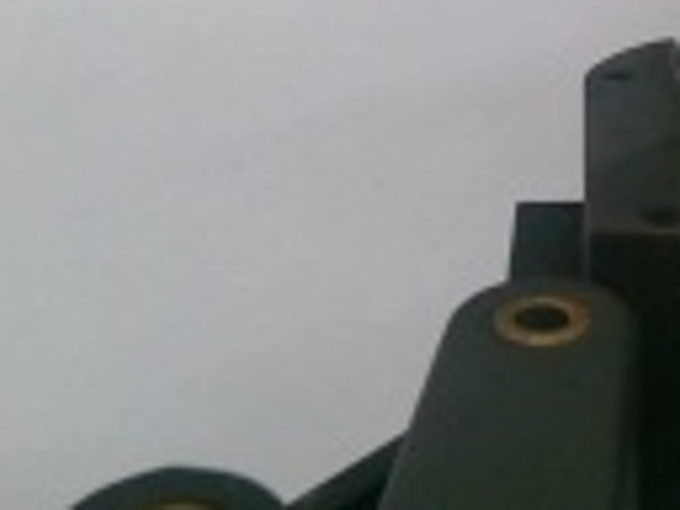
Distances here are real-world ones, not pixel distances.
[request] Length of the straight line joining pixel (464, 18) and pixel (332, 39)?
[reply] 39 mm
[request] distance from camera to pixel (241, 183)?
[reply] 271 mm
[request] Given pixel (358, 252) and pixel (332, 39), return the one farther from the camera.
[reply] Pixel (332, 39)
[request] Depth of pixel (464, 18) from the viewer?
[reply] 324 mm
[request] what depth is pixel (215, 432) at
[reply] 222 mm
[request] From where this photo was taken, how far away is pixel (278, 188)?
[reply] 270 mm
